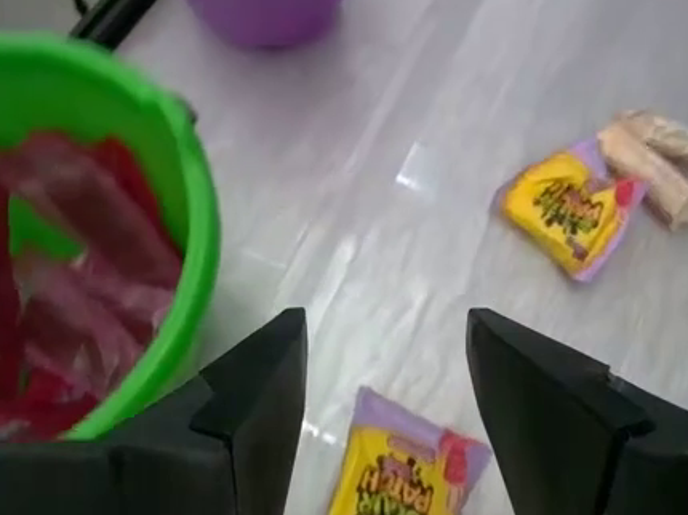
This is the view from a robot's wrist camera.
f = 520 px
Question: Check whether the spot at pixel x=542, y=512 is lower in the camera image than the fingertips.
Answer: Yes.

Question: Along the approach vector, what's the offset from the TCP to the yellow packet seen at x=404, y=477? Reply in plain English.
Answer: 9.5 cm in the pointing direction.

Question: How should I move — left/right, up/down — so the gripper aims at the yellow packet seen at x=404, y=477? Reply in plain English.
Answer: Move 1.8 cm right and 12.7 cm down.

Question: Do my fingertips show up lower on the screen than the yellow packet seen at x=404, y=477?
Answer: No.

